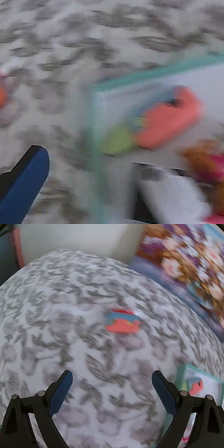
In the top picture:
Does the white charger seen at column 176, row 203 or the point at column 216, row 17 sit farther from the camera?
A: the white charger seen at column 176, row 203 B: the point at column 216, row 17
B
Compare the depth of the point at column 205, row 187 and the point at column 158, row 101; which is closer to the camera?
A: the point at column 158, row 101 B: the point at column 205, row 187
B
How do the point at column 138, row 218 and the point at column 84, row 161 compare, which is closer to the camera?
A: the point at column 84, row 161 B: the point at column 138, row 218
B
Estimate depth: the point at column 81, row 112.
A: 15.8 inches B: 10.7 inches
B
Please report the distance between the lens and the point at column 70, row 120.
A: 10.7 inches B: 56.8 inches C: 32.5 inches D: 18.6 inches
A
